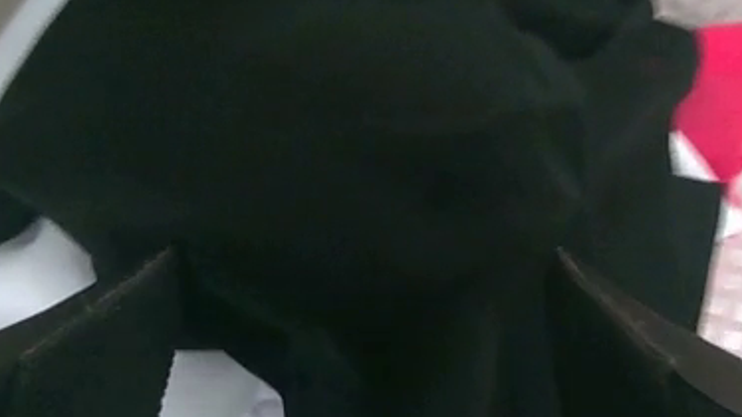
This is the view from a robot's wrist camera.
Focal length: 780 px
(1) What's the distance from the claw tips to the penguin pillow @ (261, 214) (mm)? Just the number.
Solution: No penguin pillow in view
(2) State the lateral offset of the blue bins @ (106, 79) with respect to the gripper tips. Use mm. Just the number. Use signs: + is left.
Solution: Not in this picture
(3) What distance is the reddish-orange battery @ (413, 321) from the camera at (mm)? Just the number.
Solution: Not in the image
